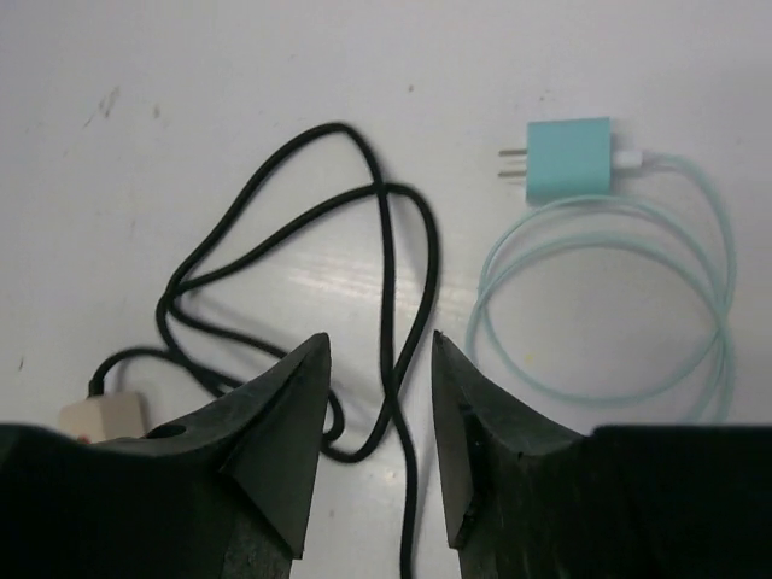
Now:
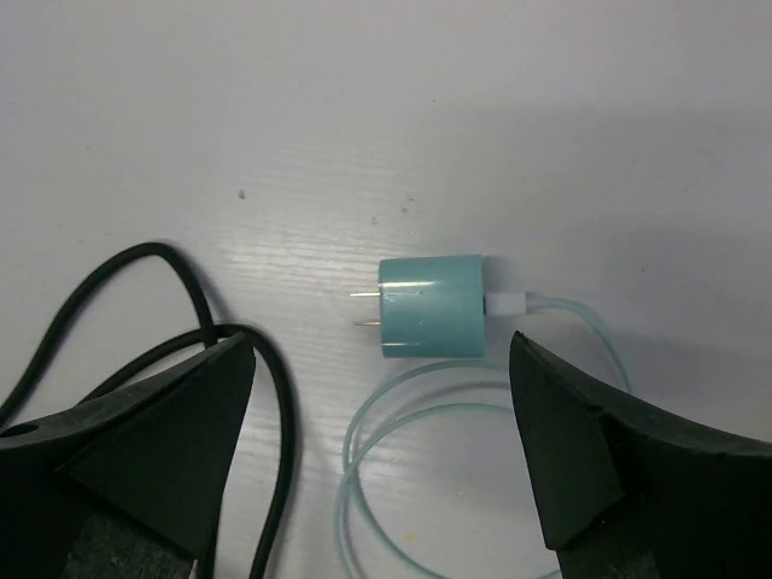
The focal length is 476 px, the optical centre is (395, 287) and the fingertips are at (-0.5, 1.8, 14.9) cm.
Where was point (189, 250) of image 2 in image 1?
[365, 128]
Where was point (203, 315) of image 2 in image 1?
[375, 175]
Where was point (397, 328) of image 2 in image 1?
[538, 176]
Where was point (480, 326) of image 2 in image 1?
[606, 174]
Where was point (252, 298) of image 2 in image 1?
[414, 163]
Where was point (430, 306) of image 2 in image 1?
[565, 160]
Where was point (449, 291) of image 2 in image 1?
[582, 147]
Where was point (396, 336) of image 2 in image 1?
[537, 181]
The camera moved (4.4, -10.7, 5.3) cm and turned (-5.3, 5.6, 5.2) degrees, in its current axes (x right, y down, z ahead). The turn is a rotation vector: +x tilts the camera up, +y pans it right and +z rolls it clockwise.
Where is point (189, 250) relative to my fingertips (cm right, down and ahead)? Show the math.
Same point in image 1: (365, 128)
Lens distortion: small
Corrected for the turn = (365, 128) rotated by (5.3, -5.6, -5.2) degrees = (299, 81)
Disparity in y = 81 − 250 = -169 px
Pixels from centre = 81 − 287 = -206 px
Depth = (focal length × move down − pixels from centre × move ahead) / disparity = (476 × (-10.7) − (-206) × 5.3) / (-169) = (-5093.2 − (-1091.8)) / (-169) = -4001.4 / (-169) = 23.7 cm
Right of the camera = (x − centre x) × depth / focal length = (189 − 395) × 23.7 / 476 = -10.3 cm
Down from the camera = (y − centre y) × depth / focal length = (250 − 287) × 23.7 / 476 = -1.8 cm
Offset = (right, down, depth) − fingertips = (-10.3, -1.8, 23.7) − (-0.5, 1.8, 14.9) = (-9.8, -3.6, 8.8) cm
If I closed now, would that point be between the fingertips? no
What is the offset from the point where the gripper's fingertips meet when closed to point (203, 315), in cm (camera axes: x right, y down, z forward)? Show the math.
Same point in image 1: (375, 175)
Lens distortion: small
Corrected for the turn = (375, 175) rotated by (5.3, -5.6, -5.2) degrees = (314, 131)
Disparity in y = 131 − 315 = -184 px
Pixels from centre = 131 − 287 = -156 px
Depth = (focal length × move down − pixels from centre × move ahead) / disparity = (476 × (-10.7) − (-156) × 5.3) / (-184) = (-5093.2 − (-826.8)) / (-184) = -4266.4 / (-184) = 23.2 cm
Right of the camera = (x − centre x) × depth / focal length = (203 − 395) × 23.2 / 476 = -9.4 cm
Down from the camera = (y − centre y) × depth / focal length = (315 − 287) × 23.2 / 476 = 1.4 cm
Offset = (right, down, depth) − fingertips = (-9.4, 1.4, 23.2) − (-0.5, 1.8, 14.9) = (-8.9, -0.4, 8.3) cm
If I closed now, would that point be between the fingertips? no
